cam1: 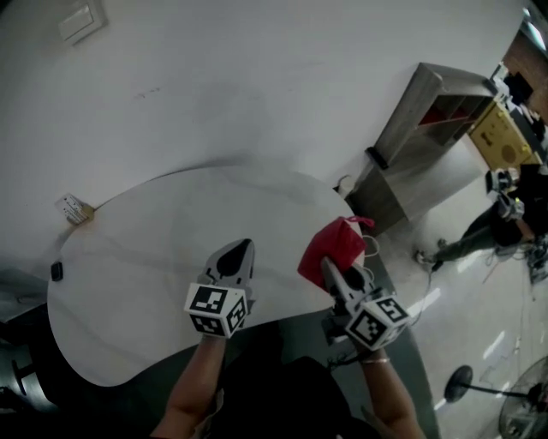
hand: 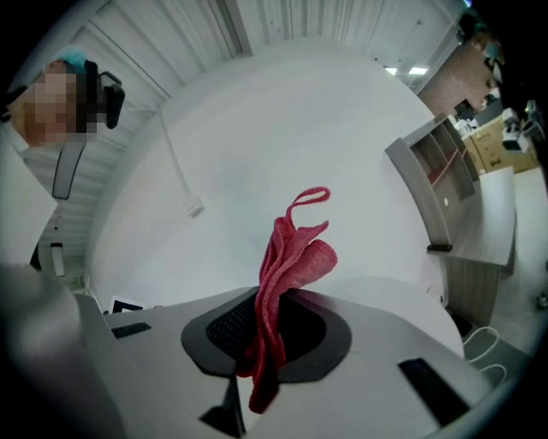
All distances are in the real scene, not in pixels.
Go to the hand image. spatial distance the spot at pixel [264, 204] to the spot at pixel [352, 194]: 0.394 m
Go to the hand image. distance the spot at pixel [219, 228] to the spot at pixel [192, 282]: 0.358 m
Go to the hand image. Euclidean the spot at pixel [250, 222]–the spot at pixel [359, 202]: 0.497 m
